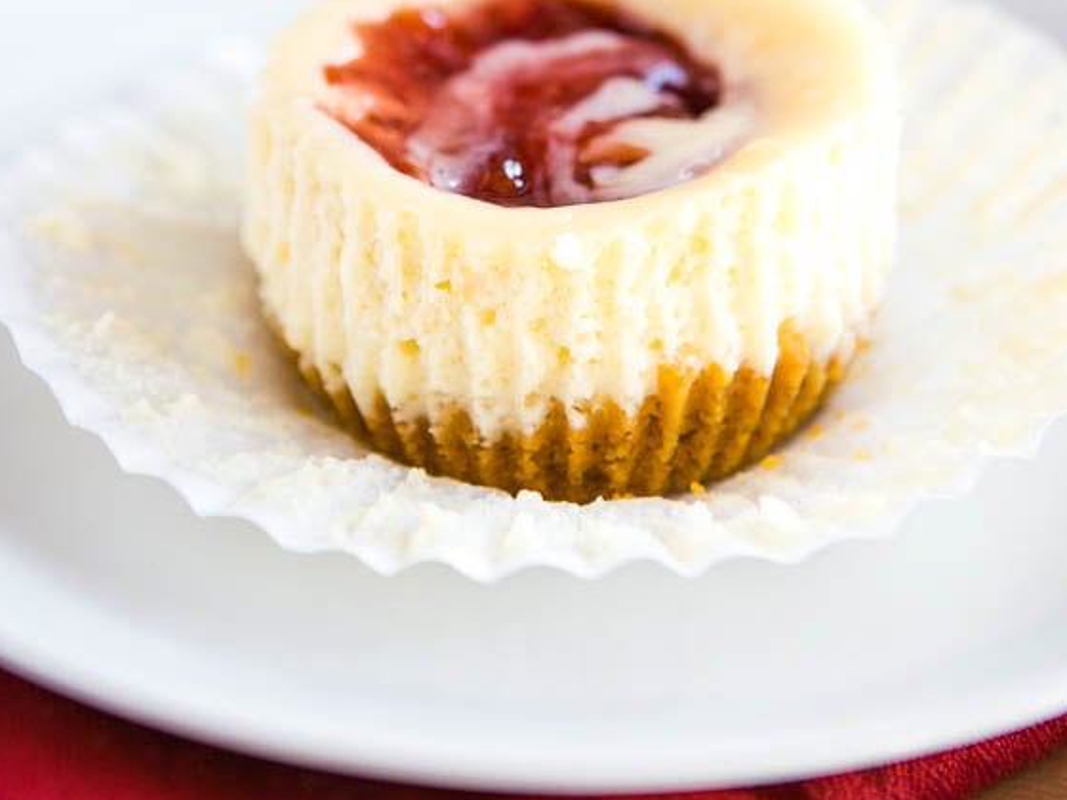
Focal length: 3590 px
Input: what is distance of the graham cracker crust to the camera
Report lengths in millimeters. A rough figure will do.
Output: 334 mm
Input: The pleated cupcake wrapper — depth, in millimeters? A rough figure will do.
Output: 328 mm
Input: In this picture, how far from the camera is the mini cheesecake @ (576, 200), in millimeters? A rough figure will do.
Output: 334 mm
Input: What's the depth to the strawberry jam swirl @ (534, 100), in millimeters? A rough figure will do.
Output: 347 mm
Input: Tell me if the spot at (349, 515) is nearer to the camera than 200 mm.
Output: no
